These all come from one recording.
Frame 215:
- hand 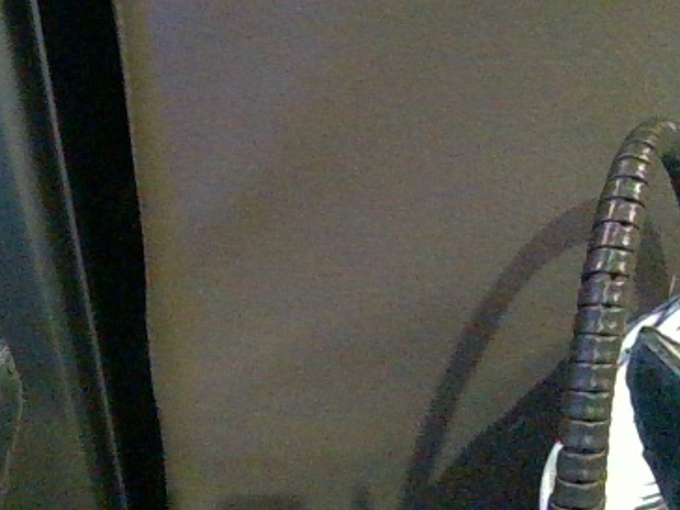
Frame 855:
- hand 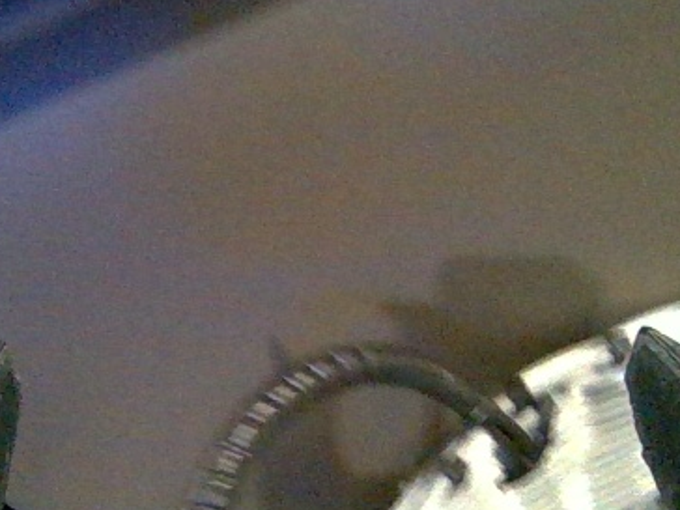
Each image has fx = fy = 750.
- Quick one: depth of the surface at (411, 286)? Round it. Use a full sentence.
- Judging by eye, the surface at (411, 286) is 24 centimetres from the camera.
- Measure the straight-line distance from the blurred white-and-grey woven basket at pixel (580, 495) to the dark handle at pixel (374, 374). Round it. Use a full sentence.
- The blurred white-and-grey woven basket at pixel (580, 495) and the dark handle at pixel (374, 374) sit about 13 centimetres from each other.
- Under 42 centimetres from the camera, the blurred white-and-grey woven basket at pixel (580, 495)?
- yes
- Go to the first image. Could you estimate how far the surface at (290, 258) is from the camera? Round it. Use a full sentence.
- The camera is separated from the surface at (290, 258) by 31 centimetres.
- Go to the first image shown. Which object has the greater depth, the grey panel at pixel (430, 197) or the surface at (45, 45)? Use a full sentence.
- Comparing how far the grey panel at pixel (430, 197) and the surface at (45, 45) are from the camera, the farther is the grey panel at pixel (430, 197).
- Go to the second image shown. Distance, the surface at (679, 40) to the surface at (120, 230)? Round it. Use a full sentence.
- Between the surface at (679, 40) and the surface at (120, 230), the distance is 16 centimetres.
